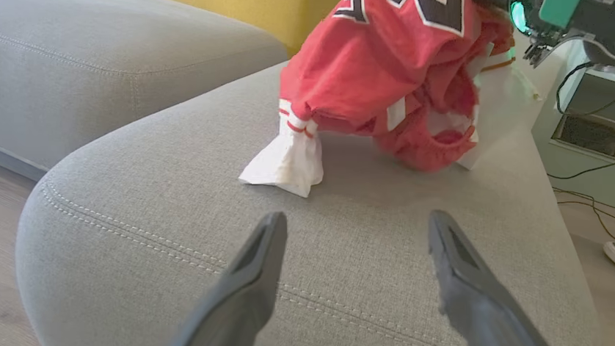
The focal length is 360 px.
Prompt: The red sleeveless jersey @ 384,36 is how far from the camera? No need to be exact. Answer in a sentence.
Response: Looking through the camera, the red sleeveless jersey @ 384,36 is about 25 cm away.

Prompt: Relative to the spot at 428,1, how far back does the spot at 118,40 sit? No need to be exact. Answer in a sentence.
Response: Depth-wise, the spot at 118,40 exceeds the spot at 428,1 by 41 cm.

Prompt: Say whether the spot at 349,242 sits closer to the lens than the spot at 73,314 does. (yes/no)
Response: Yes.

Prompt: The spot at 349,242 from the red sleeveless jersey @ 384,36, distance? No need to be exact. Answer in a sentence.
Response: The spot at 349,242 and the red sleeveless jersey @ 384,36 sit about 16 cm from each other.

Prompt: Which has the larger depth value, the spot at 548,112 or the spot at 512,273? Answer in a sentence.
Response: In this photo, of the spot at 548,112 and the spot at 512,273, the more distant one is the spot at 548,112.

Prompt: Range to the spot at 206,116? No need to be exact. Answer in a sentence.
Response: From the viewpoint of this photo, the spot at 206,116 is 43 cm away.

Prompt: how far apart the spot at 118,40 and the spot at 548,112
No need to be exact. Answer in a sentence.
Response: The spot at 118,40 and the spot at 548,112 sit about 128 cm from each other.

